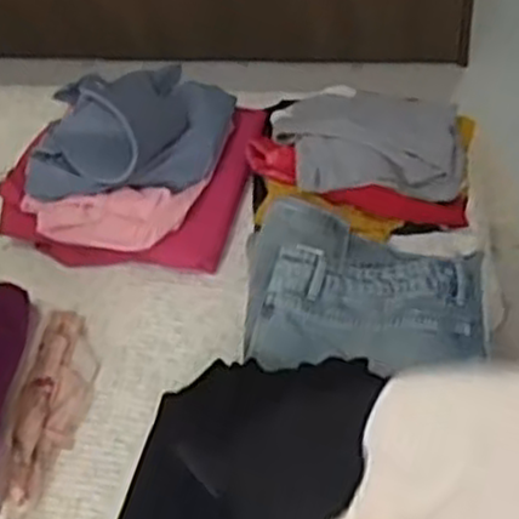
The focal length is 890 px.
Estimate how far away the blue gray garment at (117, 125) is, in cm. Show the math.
Endpoints: (34, 150), (228, 134)
True size ≈ 25.7 cm
Size in pixels = sqrt((228 - 34)^2 + (150 - 134)^2) = 195 px
Distance from the camera = focal length * true size / size in pixels = 890 * 25.7 / 195 = 117.3 cm
